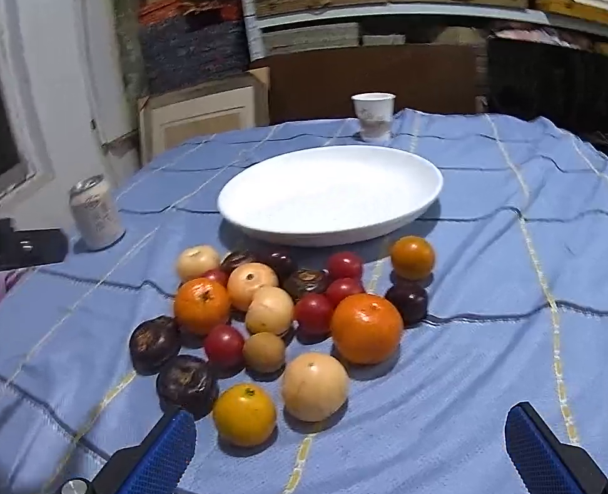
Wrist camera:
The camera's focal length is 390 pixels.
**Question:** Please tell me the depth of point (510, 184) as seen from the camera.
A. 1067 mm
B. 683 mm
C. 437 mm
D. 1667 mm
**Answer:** C

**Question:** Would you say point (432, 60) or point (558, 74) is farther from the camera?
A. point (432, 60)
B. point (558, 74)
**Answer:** A

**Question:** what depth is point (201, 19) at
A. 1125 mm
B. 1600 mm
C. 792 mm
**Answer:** B

